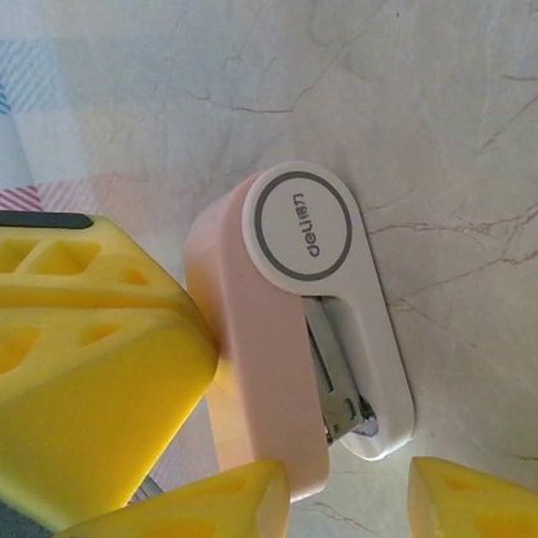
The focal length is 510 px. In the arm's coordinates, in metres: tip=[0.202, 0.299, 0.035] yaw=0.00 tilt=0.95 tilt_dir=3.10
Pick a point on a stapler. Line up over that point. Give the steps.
Stapler: pixel (265, 367)
Going straight down, the gripper lands at: (435, 433)
Offset right in the image ≈ -0.015 m
Offset up in the image ≈ 0.020 m
Image right, in the arm's axes = (cos(yaw), sin(yaw)) = (cos(0.00), sin(0.00)) = (1.000, 0.000)
Image up, in the arm's axes = (-sin(yaw), cos(yaw)) = (0.000, 1.000)
Move = offset right * image right + offset up * image up = -0.015 * (1.000, 0.000) + 0.020 * (0.000, 1.000) = (-0.015, 0.020) m
New position = tip + move = (0.202, 0.299) + (-0.015, 0.020) = (0.187, 0.319) m
Distance to move = sqrt((-0.015)^2 + 0.020^2) = 0.025 m
Lined up before moving (within 0.02 m)? 0.025 >= 0.02, so no
